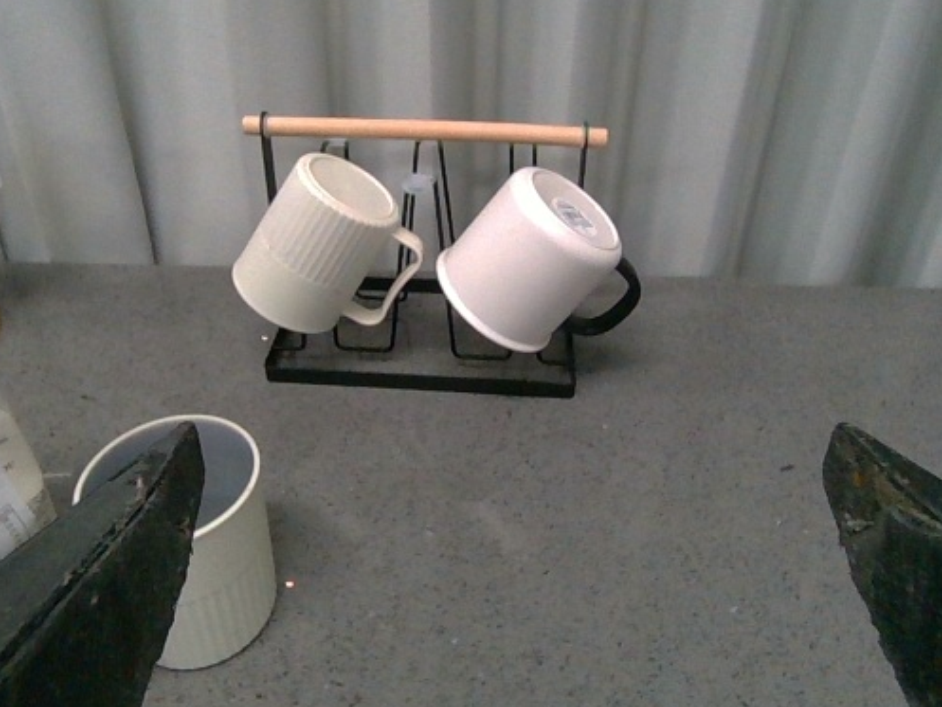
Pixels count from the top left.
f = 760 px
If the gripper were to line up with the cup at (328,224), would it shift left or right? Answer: left
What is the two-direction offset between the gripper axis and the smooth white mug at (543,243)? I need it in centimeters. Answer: right by 5.3 and down by 13.9
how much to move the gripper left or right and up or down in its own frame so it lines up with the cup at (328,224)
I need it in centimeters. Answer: left by 7.6 and down by 13.7
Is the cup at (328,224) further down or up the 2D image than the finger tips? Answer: up
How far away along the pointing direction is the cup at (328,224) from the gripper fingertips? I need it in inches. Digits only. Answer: 13.4
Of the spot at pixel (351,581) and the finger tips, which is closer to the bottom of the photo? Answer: the spot at pixel (351,581)
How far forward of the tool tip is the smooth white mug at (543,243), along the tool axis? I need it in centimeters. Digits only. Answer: 31.9
